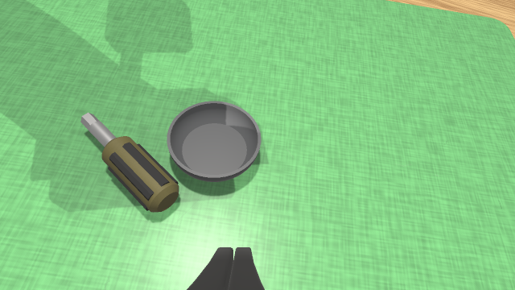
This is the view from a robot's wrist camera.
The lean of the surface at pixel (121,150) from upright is 82°.
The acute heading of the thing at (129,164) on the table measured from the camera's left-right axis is 43°.
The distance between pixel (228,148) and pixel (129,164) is 6 cm.
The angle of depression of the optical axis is 56°.
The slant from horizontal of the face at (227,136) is 0°.
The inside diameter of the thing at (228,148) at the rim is 5 cm.
